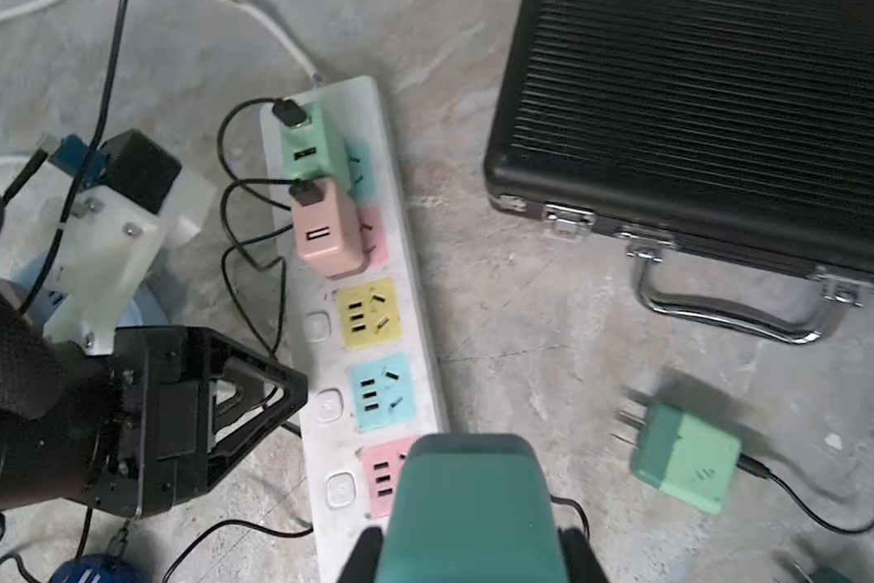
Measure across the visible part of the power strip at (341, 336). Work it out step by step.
Real size ≈ 7.8 cm
Edge pixels: (291, 343), (427, 326)
Apparent size = √((427 - 291)² + (343 - 326)²) = 137 px
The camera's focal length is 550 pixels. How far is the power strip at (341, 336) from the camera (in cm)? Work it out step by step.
Depth = focal length × real size / apparent size = 550 × 7.8 / 137 = 31.3 cm
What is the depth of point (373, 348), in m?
0.311
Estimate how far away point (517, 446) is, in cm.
9.6
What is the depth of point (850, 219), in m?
0.273
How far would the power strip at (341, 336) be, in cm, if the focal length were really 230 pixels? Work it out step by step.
Depth = focal length × real size / apparent size = 230 × 7.8 / 137 = 13.1 cm
